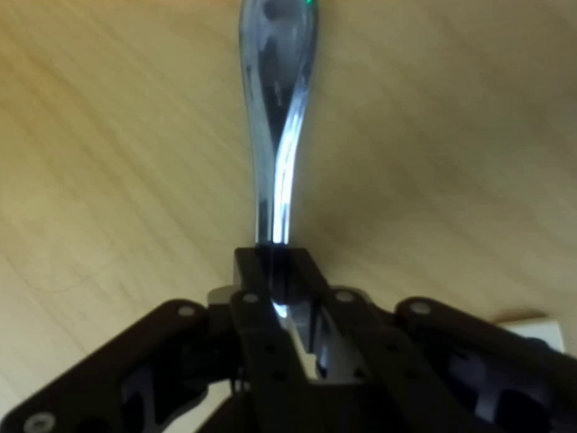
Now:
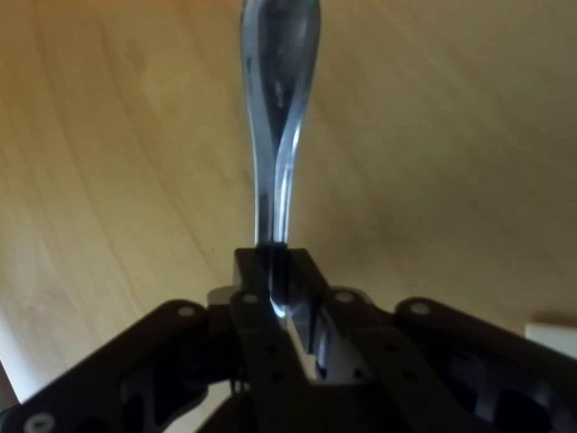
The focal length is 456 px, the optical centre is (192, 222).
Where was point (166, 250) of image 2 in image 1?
[57, 365]
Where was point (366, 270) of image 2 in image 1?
hidden
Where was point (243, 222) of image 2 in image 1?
hidden
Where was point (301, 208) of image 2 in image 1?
hidden
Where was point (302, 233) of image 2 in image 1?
hidden
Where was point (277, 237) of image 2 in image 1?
moved
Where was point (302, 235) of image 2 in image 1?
hidden
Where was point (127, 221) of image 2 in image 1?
[8, 340]
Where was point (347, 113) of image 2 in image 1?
[206, 231]
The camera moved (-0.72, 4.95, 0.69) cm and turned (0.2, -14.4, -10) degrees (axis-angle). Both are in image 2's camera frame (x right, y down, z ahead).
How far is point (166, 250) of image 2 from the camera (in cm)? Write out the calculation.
Match in image 1: (57, 365)
Lens distortion: small
With the camera's turn undone = (57, 365) rotated by (-0.2, 14.4, 10) degrees = (153, 345)
Parallax in y = 345 - 250 = 95 px
Pixels from centre = 345 - 222 = 123 px
Depth = (focal length · move down - pixels from centre · move ahead) / parallax = (456 · 4.95 - 123 · 0.69) / 95 = (2257.2 - 84.87) / 95 = 2172.33 / 95 = 22.9 cm
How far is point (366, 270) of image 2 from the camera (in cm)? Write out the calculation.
Match in image 1: hidden, so can't triangulate
Depth ≈ 17.2 cm
